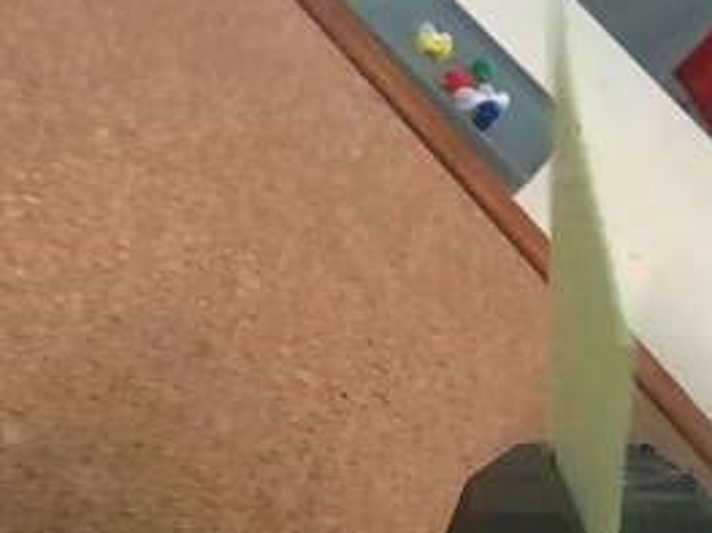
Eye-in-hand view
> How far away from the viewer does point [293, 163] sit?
About 25.1 centimeters.
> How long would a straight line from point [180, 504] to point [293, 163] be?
About 11.0 centimeters.
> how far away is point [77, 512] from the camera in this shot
About 14.7 centimeters.
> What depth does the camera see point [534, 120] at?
About 39.6 centimeters.
